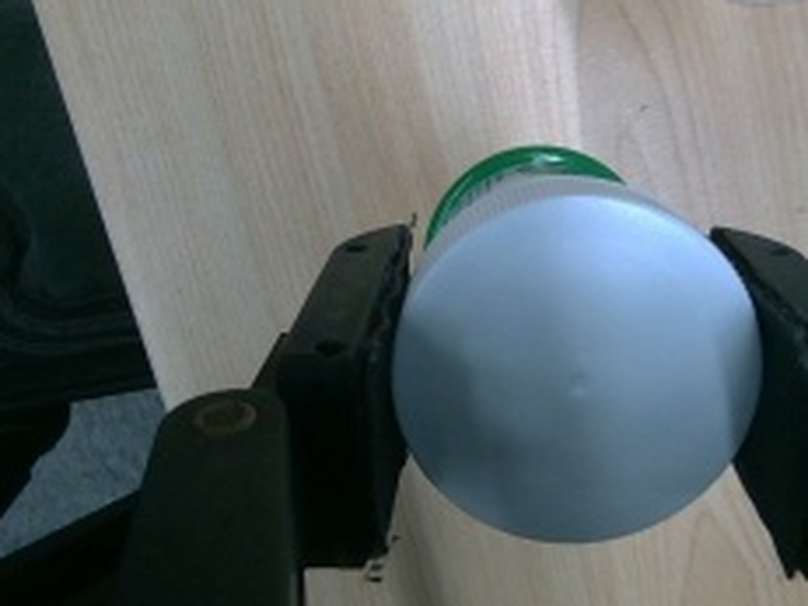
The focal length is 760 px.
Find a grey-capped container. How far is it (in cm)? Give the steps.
Location: (575, 359)
Endpoints: (414, 278), (739, 441)
Span in the image = sqrt((739 - 414)^2 + (441 - 278)^2) = 364 px
Physical span ≈ 4.0 cm
Distance = focal length * physical span / span in the image = 760 * 4.0 / 364 = 8.4 cm
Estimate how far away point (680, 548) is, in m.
0.212
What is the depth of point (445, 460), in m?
0.083
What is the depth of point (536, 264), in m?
0.079
